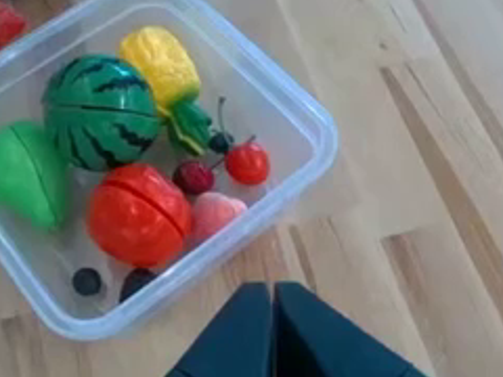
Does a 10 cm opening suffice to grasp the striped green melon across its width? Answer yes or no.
yes
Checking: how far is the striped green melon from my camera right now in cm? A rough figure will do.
36 cm
